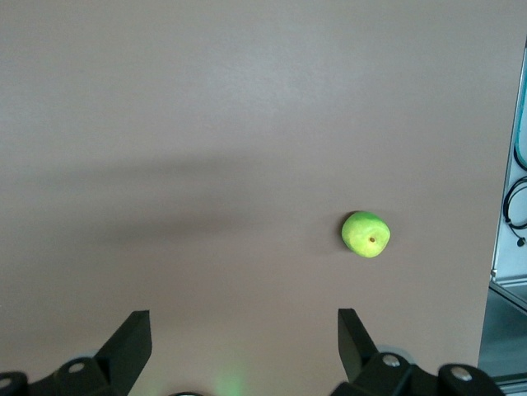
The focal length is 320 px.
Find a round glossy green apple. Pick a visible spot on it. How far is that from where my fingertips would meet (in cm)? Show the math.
Where the fingertips would meet: at (244, 315), depth ≈ 16.4 cm
Round glossy green apple: at (365, 231), depth ≈ 55.3 cm
Ahead = object depth - fingertip depth = 55.3 - 16.4 = 38.9 cm
Right of the fingertips ≈ 18.4 cm
Down from the fingertips ≈ -0.4 cm
Straight-line distance = √(ahead² + right² + down²) = √(38.9² + 18.4² + (-0.4)²) = 43.0 cm
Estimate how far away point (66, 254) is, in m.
0.56
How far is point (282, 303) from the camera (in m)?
0.64
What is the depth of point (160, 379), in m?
0.65
